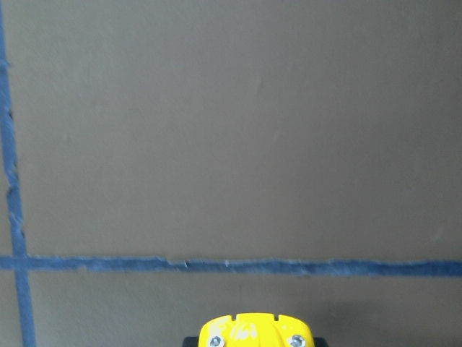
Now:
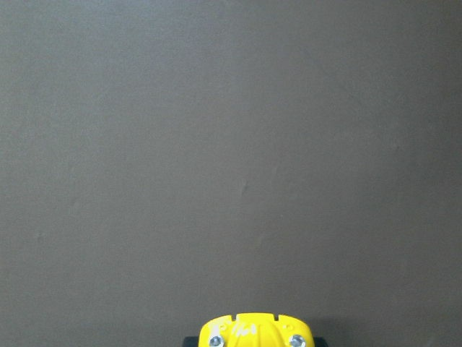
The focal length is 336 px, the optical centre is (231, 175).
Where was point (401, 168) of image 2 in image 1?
[424, 62]
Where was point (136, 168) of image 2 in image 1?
[153, 71]
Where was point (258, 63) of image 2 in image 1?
out of view
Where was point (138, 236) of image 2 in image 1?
[158, 137]
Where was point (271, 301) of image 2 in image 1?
[286, 196]
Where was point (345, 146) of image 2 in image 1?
[365, 40]
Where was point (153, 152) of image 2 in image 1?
[169, 54]
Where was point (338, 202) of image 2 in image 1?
[355, 100]
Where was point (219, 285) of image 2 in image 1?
[236, 182]
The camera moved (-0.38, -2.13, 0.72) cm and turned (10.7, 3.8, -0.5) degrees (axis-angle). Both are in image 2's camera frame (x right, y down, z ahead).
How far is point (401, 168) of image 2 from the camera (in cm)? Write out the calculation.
Match in image 1: (424, 62)
Lens distortion: small
Without the rotation = (424, 62) rotated by (-10.7, -3.8, 0.5) degrees = (389, 132)
Disparity in y = 132 - 168 = -36 px
Pixels from centre = 132 - 175 = -43 px
Depth = (focal length * move down - pixels from centre * move ahead) / disparity = (336 * (-2.13) - (-43) * 0.72) / (-36) = (-715.68 - (-30.96)) / (-36) = -684.72 / (-36) = 19.0 cm
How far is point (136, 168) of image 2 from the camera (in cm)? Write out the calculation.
Match in image 1: (153, 71)
Lens distortion: small
Without the rotation = (153, 71) rotated by (-10.7, -3.8, 0.5) degrees = (133, 135)
Disparity in y = 135 - 168 = -33 px
Pixels from centre = 135 - 175 = -40 px
Depth = (focal length * move down - pixels from centre * move ahead) / disparity = (336 * (-2.13) - (-40) * 0.72) / (-33) = (-715.68 - (-28.8)) / (-33) = -686.88 / (-33) = 20.8 cm
